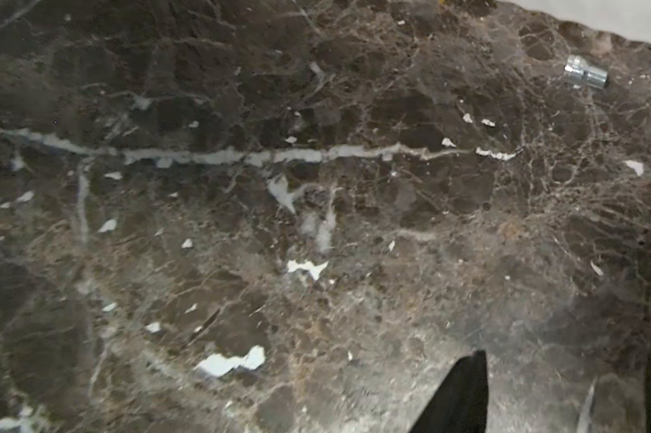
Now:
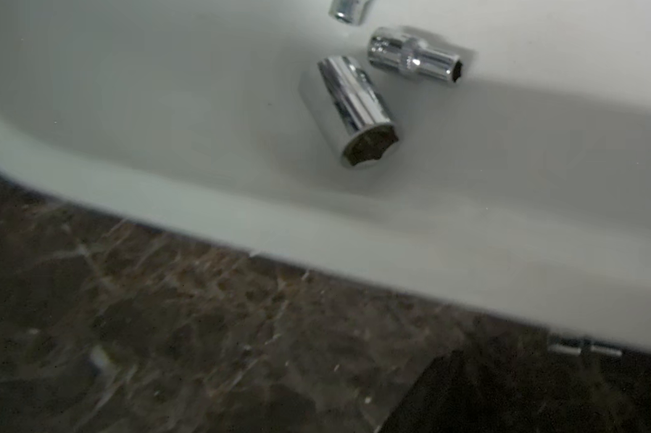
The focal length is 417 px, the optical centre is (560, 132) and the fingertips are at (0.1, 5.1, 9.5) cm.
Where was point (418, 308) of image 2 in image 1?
[493, 58]
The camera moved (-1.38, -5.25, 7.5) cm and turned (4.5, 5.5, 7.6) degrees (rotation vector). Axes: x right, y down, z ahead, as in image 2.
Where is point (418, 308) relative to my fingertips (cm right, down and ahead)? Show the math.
Same point in image 1: (493, 58)
Lens distortion: small, but non-square pixels can throw off triangulation
Estimated depth ≈ 10.7 cm
Right of the camera ≈ -3.6 cm
Down from the camera ≈ 4.2 cm
Offset = (right, down, depth) - fingertips = (-3.6, 4.2, 10.7) - (0.1, 5.1, 9.5) = (-3.7, -0.9, 1.2) cm
Is that point where the fingertips would close? maybe
